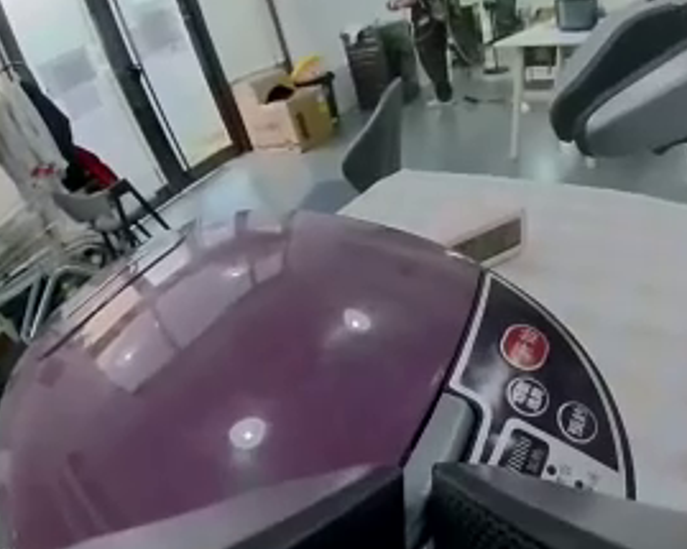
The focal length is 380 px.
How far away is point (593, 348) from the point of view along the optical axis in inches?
14.00

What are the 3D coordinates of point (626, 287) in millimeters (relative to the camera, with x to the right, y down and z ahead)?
(347, 16, 396)

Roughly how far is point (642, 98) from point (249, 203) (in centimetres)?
302.3

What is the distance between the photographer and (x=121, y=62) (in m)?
2.841

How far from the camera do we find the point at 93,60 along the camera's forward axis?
2.663 meters

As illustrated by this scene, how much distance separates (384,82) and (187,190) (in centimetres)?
222.6

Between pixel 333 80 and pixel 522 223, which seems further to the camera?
pixel 333 80

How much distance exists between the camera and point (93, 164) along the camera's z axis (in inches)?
97.60

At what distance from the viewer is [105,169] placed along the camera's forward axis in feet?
8.442

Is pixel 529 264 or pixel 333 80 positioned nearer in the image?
pixel 529 264

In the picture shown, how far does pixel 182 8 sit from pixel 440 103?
104.38 inches

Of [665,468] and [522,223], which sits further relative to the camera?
[522,223]

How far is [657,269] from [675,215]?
143 millimetres

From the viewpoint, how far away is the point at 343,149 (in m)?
3.329

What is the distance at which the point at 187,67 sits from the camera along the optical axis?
329.4cm

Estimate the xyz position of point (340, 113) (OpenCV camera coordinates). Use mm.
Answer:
(-65, -1825, 4225)

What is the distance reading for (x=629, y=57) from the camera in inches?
6.05
